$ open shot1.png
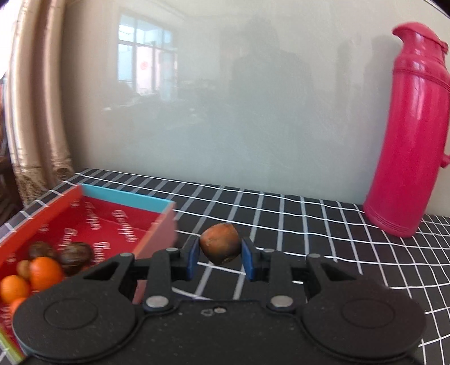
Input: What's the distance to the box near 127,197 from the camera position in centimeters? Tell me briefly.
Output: About 26.1 cm from the camera.
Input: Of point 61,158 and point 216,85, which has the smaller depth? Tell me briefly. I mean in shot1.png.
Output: Point 216,85 sits closer.
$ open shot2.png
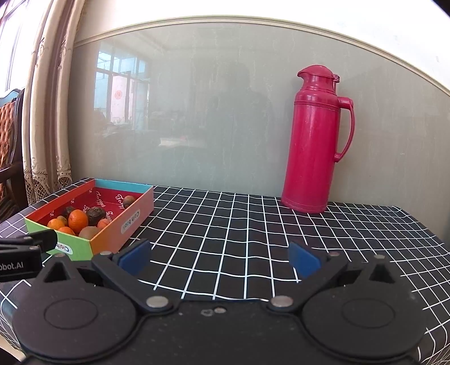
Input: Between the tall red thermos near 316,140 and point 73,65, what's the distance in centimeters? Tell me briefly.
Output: Roughly 90.4 cm in a straight line.
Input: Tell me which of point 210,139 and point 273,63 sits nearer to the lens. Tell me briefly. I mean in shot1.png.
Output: Point 273,63 is in front.
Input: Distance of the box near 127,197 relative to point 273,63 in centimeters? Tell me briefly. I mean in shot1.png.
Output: It's about 33.3 cm.
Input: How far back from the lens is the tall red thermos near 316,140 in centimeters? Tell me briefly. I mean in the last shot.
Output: The camera is 47.6 cm from the tall red thermos near 316,140.
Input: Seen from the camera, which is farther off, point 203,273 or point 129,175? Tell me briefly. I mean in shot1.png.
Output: It's point 129,175.
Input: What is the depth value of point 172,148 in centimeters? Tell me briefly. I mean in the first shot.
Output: Looks like 45.1 cm.
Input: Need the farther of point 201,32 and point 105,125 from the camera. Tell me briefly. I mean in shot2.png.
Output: Point 105,125 is the more distant one.
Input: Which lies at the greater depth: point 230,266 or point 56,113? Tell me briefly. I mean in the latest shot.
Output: Point 56,113, it's more distant.
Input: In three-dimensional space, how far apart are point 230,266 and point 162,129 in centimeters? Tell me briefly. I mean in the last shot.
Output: I get 47.8 cm.
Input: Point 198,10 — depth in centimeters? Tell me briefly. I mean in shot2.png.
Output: I'd estimate 50.6 cm.
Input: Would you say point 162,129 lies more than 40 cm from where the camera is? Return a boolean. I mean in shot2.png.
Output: true
